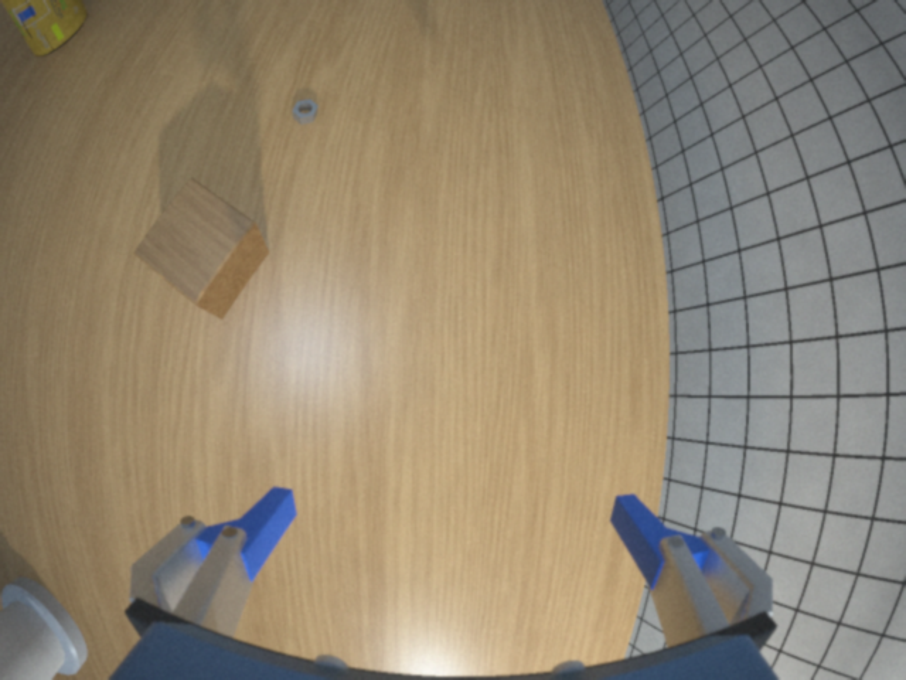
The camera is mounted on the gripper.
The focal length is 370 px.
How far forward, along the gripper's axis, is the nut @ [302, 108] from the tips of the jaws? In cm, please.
Approximately 13.6 cm
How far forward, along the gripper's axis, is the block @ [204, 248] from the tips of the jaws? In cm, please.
Approximately 5.4 cm
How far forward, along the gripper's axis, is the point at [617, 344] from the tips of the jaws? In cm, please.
Approximately 18.0 cm
